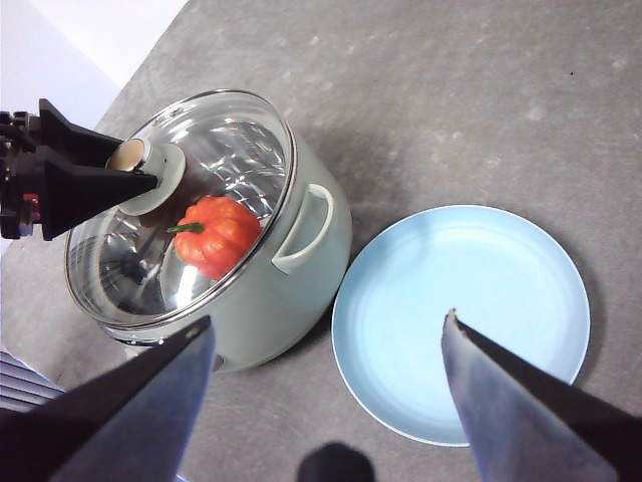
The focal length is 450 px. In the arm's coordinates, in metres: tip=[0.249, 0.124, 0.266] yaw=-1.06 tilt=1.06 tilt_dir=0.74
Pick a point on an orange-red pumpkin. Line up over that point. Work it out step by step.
Orange-red pumpkin: at (216, 234)
Spot straight below the gripper: (464, 476)
Gap right in the image ≈ -0.172 m
Gap up in the image ≈ 0.190 m
Image right, in the arm's axes = (cos(yaw), sin(yaw)) = (cos(-1.06), sin(-1.06)) = (0.489, -0.872)
Image up, in the arm's axes = (-sin(yaw), cos(yaw)) = (0.872, 0.489)
Move = gap right × image right + gap up × image up = -0.172 × (0.489, -0.872) + 0.190 × (0.872, 0.489) = (0.082, 0.243) m
Target = tip + move = (0.249, 0.124) + (0.082, 0.243) = (0.331, 0.367) m
Length of the move = √(0.082² + 0.243²) = 0.256 m
Lined up before the move (within 0.02 m)? 0.256 ≥ 0.02, so no
